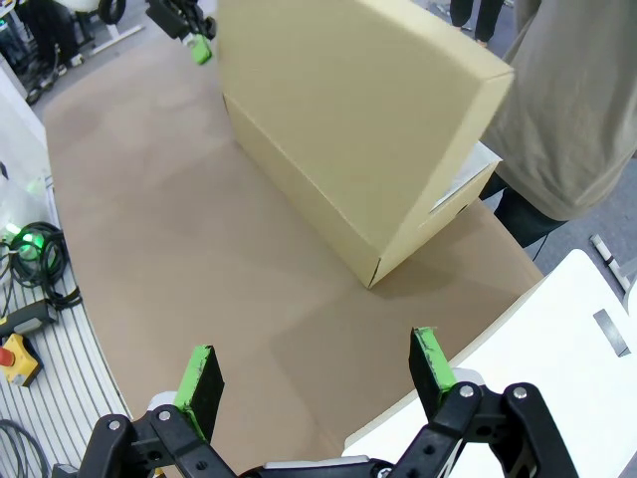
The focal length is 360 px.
The image puts pixel <138, 217> at a depth of 51.6 cm.
Pixel <207, 373> has a depth from the camera of 12.3 cm.
Between pixel <339, 166> and pixel <282, 180>, the more distant from the lens is pixel <282, 180>.
The estimated depth of pixel <570, 190> from the camera is 55.3 cm.
